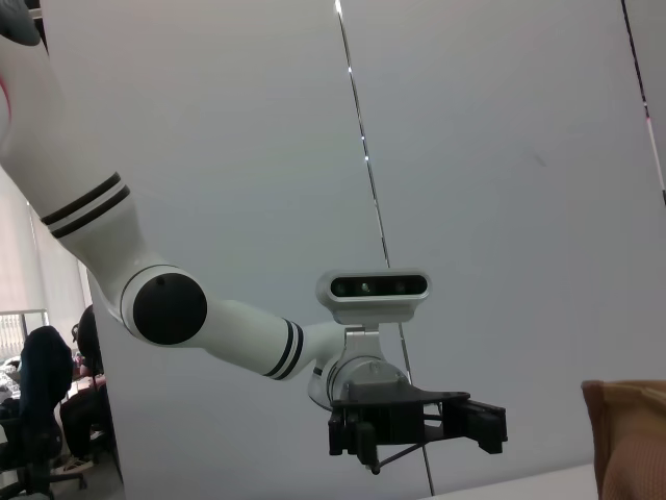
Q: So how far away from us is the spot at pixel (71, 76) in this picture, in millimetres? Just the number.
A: 801
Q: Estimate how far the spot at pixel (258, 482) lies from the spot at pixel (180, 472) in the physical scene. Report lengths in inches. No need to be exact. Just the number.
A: 4
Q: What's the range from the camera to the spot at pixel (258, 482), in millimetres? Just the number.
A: 795
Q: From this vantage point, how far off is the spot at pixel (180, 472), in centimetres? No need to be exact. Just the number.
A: 79
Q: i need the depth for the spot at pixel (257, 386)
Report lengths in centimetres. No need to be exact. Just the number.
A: 80
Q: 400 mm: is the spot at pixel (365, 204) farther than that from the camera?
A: yep
